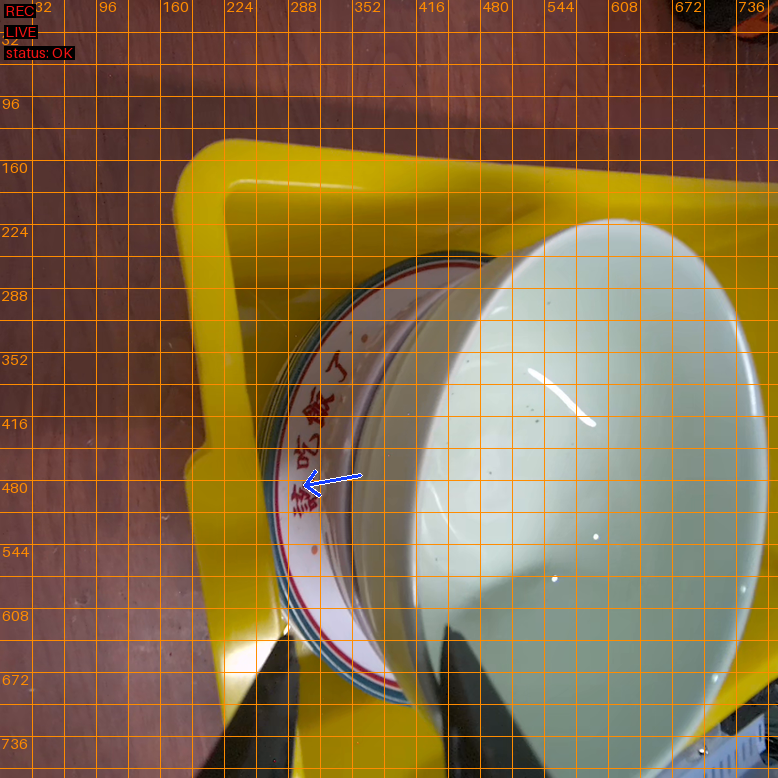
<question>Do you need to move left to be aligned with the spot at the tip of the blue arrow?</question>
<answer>yes</answer>
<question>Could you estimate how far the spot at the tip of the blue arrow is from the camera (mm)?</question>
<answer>181 millimetres</answer>
